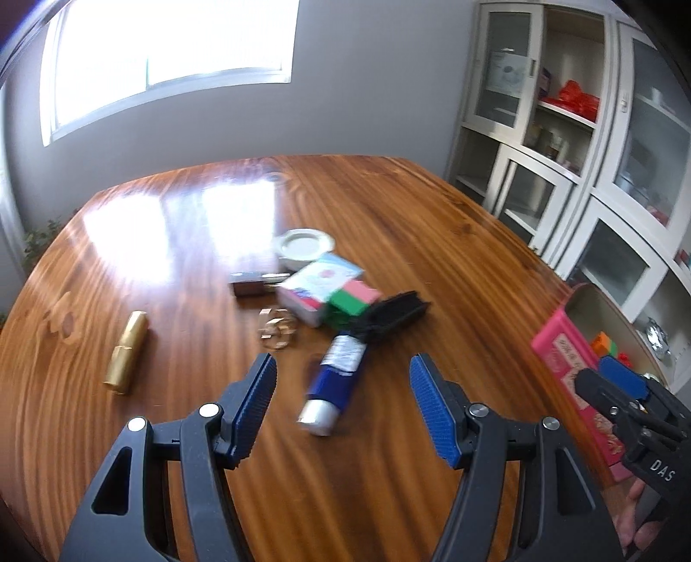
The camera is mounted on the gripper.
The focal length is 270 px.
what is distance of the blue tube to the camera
18.0 centimeters.
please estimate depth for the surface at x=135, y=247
31.0 centimeters.
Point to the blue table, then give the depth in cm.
I can't spot any blue table.
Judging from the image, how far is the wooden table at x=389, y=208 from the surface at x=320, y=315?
29.3 centimeters.
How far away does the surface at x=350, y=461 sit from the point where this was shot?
15.8 centimeters.
